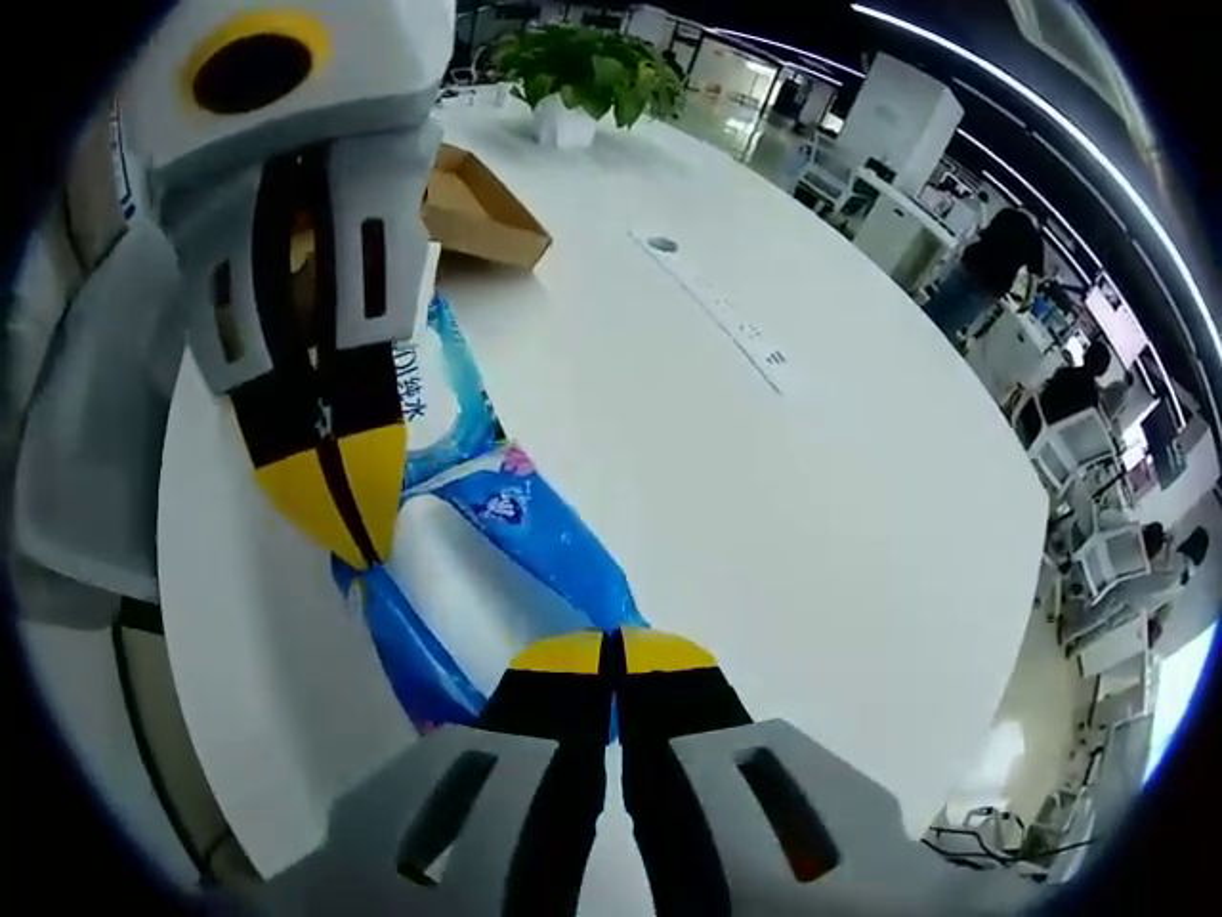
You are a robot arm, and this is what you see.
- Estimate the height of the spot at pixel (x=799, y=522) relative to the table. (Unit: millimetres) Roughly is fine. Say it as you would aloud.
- zero millimetres
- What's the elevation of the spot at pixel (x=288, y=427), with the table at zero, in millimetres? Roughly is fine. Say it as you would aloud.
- one hundred fifty-three millimetres
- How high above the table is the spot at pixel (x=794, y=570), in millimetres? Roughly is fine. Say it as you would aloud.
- zero millimetres
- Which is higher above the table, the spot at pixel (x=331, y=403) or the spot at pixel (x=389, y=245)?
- the spot at pixel (x=389, y=245)
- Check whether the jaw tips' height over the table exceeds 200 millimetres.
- no
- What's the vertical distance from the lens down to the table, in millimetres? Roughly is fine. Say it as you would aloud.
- two hundred thirty-two millimetres
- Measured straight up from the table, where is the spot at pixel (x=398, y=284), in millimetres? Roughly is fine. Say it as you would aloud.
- one hundred seventy-three millimetres
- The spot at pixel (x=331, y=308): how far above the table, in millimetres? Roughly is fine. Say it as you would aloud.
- one hundred seventy-two millimetres
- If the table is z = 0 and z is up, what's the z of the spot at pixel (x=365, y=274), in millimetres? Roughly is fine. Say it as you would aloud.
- one hundred seventy-seven millimetres
